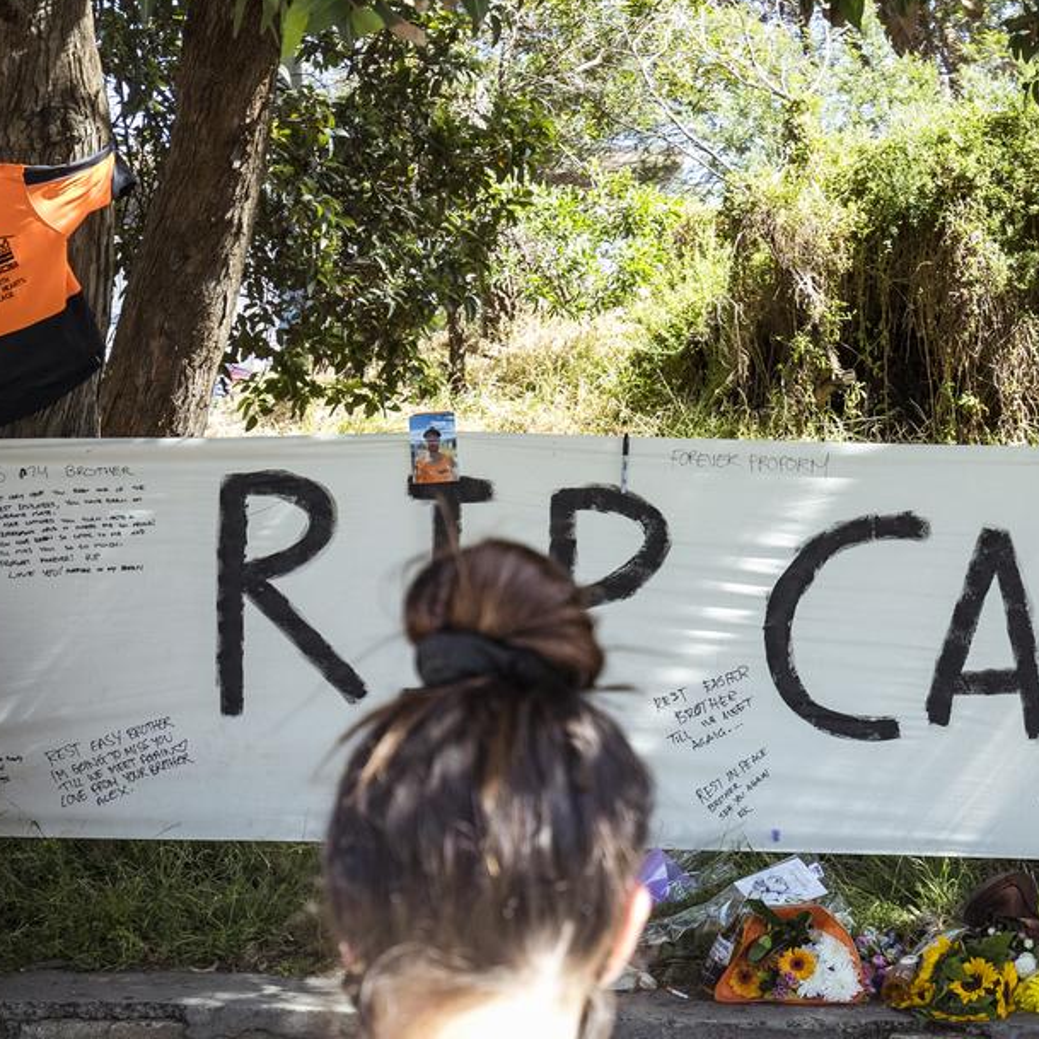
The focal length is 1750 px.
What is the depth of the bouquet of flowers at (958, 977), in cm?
444.5
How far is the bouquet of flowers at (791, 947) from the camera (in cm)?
447.7
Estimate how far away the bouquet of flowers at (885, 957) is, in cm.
462.5
